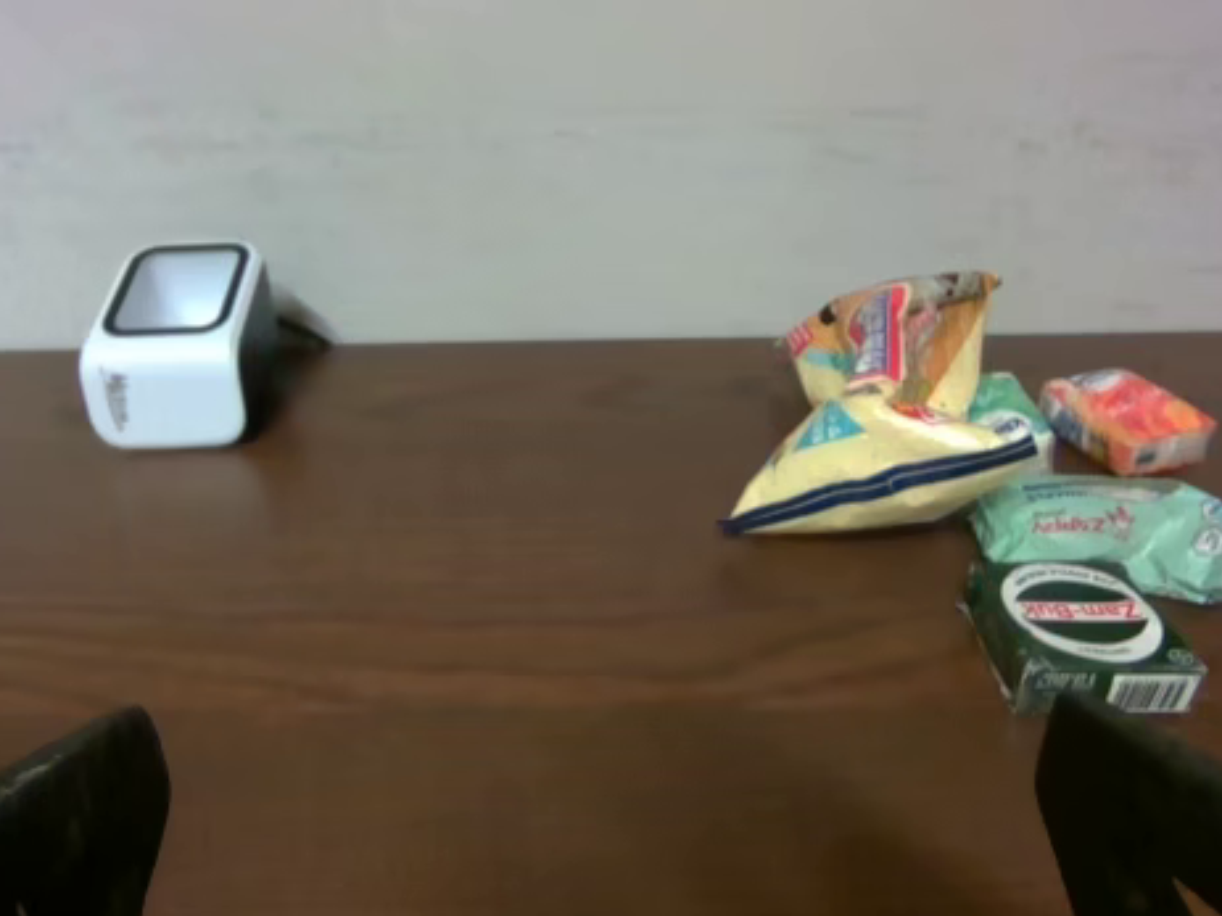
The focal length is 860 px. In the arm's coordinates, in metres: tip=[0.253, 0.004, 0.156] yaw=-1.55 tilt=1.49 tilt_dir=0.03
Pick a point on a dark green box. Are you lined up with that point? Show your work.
Dark green box: at (1075, 637)
Spot straight below the gripper: below the image
Offset right in the image ≈ 0.170 m
Offset up in the image ≈ 0.177 m
Image right, in the arm's axes = (cos(yaw), sin(yaw)) = (cos(-1.55), sin(-1.55)) = (0.021, -1.000)
Image up, in the arm's axes = (-sin(yaw), cos(yaw)) = (1.000, 0.021)
Move = offset right × image right + offset up × image up = 0.170 × (0.021, -1.000) + 0.177 × (1.000, 0.021) = (0.181, -0.166) m
New position = tip + move = (0.253, 0.004) + (0.181, -0.166) = (0.434, -0.162) m
Distance to move = √(0.181² + (-0.166)²) = 0.246 m
Lined up (within 0.02 m)? 0.246 ≥ 0.02, so no
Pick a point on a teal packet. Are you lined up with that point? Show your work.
Teal packet: at (1152, 526)
Spot straight below the gripper: below the image
Offset right in the image ≈ 0.236 m
Offset up in the image ≈ 0.245 m
Image right, in the arm's axes = (cos(yaw), sin(yaw)) = (cos(-1.55), sin(-1.55)) = (0.021, -1.000)
Image up, in the arm's axes = (-sin(yaw), cos(yaw)) = (1.000, 0.021)
Move = offset right × image right + offset up × image up = 0.236 × (0.021, -1.000) + 0.245 × (1.000, 0.021) = (0.250, -0.231) m
New position = tip + move = (0.253, 0.004) + (0.250, -0.231) = (0.503, -0.227) m
Distance to move = √(0.250² + (-0.231)²) = 0.340 m
Lined up (within 0.02 m)? 0.340 ≥ 0.02, so no
